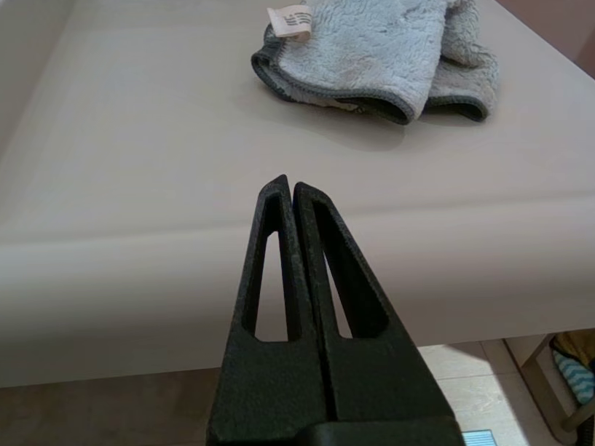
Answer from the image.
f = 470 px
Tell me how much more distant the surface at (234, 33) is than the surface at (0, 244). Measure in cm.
Approx. 15.7 cm
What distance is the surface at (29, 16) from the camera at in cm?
Approx. 29.6 cm
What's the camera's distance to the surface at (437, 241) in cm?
Approx. 21.6 cm
